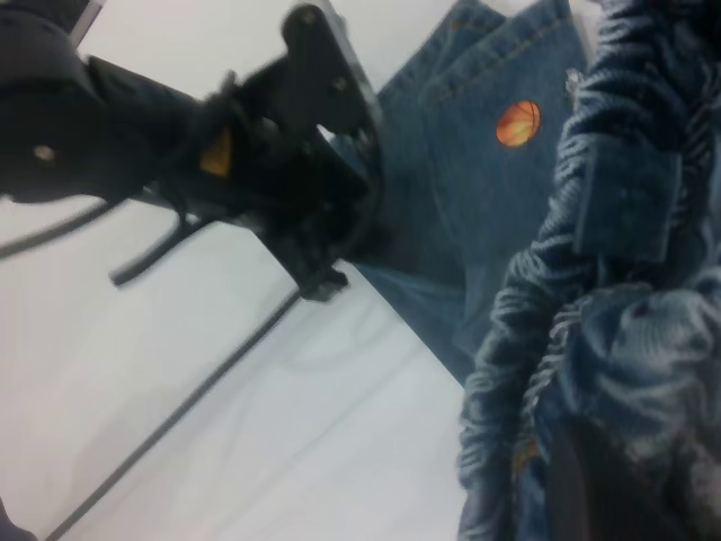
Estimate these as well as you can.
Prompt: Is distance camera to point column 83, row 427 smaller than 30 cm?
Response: Nope

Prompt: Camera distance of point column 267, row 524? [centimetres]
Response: 43.5

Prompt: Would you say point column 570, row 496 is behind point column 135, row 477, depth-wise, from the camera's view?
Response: Nope

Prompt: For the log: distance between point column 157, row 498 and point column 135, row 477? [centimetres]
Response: 3.1

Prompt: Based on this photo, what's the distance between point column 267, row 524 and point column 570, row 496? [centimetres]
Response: 37.4

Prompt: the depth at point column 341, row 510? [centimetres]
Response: 40.5

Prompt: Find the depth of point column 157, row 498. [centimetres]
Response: 50.8

